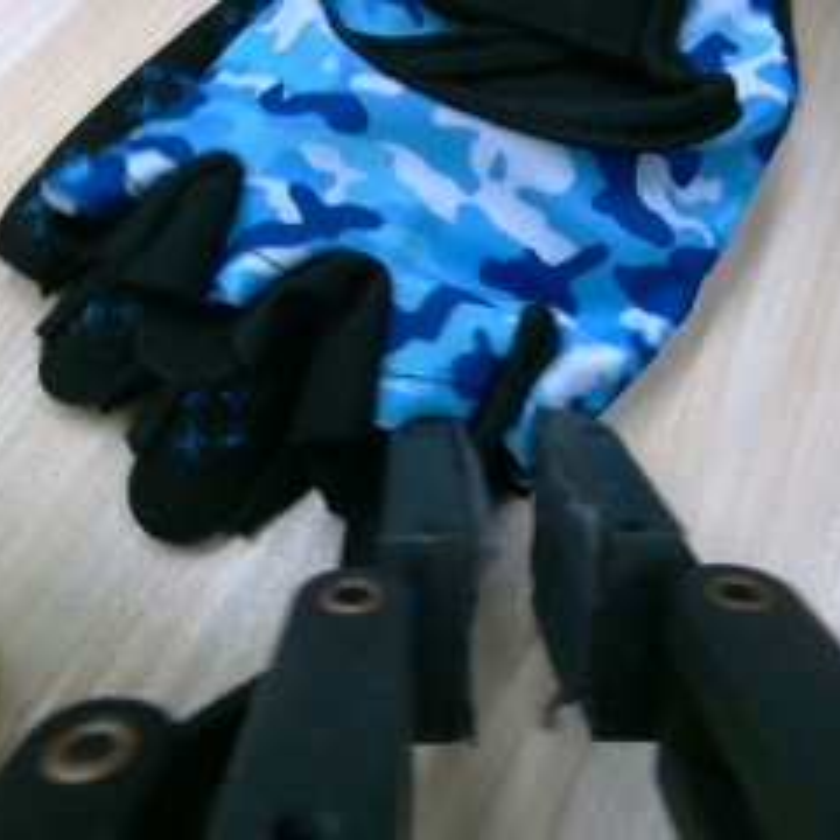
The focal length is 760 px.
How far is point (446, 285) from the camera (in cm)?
11.5
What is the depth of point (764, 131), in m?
0.121
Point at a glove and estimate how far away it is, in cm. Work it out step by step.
Pixel: (470, 173)
Opposite edges: (63, 299), (766, 158)
Size in the image = sqrt((766 - 63)^2 + (299 - 158)^2) = 717 px
True size ≈ 11.6 cm
Distance = focal length * true size / size in the image = 760 * 11.6 / 717 = 12.3 cm
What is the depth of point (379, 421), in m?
0.094
